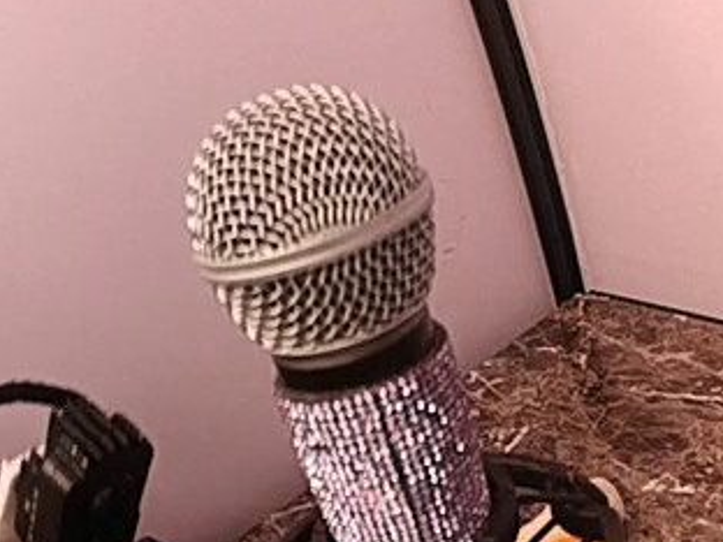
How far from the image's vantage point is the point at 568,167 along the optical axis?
90.2 cm

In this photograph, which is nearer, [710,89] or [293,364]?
[293,364]

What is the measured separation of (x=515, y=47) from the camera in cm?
86.7

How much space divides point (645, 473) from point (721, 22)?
1.332 feet

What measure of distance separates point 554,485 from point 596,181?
72.0 cm

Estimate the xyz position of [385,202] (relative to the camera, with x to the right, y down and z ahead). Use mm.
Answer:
(4, -13, 146)

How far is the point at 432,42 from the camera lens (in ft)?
2.744

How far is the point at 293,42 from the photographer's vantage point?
746 mm

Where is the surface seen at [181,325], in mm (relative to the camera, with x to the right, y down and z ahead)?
(-165, 48, 716)

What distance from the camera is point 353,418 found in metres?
0.157

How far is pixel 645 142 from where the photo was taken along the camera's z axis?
789 mm

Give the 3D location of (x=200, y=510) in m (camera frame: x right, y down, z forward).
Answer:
(-0.159, 0.234, 0.746)

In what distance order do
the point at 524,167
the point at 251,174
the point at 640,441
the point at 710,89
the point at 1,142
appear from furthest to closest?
the point at 524,167 > the point at 710,89 > the point at 640,441 > the point at 1,142 > the point at 251,174

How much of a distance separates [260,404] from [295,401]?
2.044ft

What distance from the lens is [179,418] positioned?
725 millimetres

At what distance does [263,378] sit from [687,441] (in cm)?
40.3

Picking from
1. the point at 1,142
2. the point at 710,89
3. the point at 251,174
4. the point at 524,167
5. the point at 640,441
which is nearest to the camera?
the point at 251,174

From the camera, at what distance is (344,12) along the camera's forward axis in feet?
2.533

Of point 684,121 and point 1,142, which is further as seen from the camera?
point 684,121

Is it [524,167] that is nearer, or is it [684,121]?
[684,121]

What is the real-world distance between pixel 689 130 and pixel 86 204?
1.863ft

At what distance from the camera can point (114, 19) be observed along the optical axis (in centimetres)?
64.7
